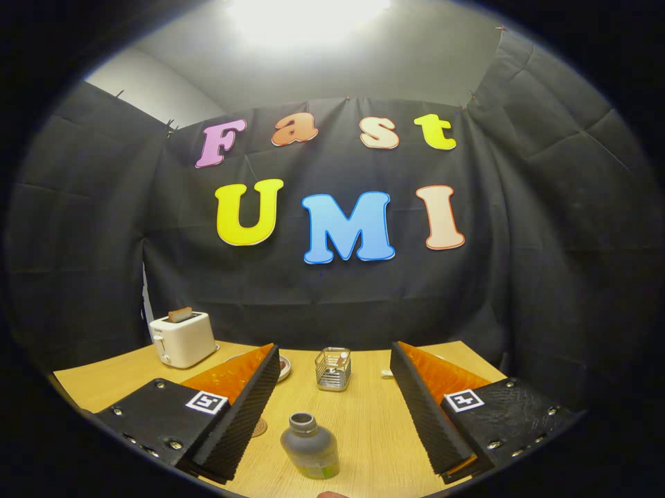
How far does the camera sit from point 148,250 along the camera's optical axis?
0.92 m

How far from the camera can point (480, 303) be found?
73.1 cm

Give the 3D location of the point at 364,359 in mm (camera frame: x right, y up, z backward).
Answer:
(88, -356, -564)

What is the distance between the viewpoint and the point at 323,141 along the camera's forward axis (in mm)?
895

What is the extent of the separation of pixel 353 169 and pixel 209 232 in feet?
2.22

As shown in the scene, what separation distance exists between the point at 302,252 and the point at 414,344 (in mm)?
587

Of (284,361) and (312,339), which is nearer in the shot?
(284,361)

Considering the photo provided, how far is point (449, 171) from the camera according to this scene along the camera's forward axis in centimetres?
82.0

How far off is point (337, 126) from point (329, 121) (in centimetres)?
5.8

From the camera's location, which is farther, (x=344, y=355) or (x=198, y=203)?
(x=198, y=203)

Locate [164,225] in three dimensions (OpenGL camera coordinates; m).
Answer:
(-0.855, 0.146, -0.921)

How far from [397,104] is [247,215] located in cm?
96.9

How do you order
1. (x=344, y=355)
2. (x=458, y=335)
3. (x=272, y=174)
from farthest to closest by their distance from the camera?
1. (x=272, y=174)
2. (x=458, y=335)
3. (x=344, y=355)

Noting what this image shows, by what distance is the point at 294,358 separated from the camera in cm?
58.9

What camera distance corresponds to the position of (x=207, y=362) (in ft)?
1.76

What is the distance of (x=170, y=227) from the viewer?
91.4 centimetres

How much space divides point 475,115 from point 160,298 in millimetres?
1925

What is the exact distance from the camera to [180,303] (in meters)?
0.87

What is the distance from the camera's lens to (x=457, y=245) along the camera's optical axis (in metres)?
0.78

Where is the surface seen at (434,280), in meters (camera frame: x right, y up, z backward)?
(0.376, -0.131, -0.770)

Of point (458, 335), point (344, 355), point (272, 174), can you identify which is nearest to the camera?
point (344, 355)

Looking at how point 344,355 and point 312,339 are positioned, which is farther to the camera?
point 312,339

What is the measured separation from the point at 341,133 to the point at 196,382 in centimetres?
106.1
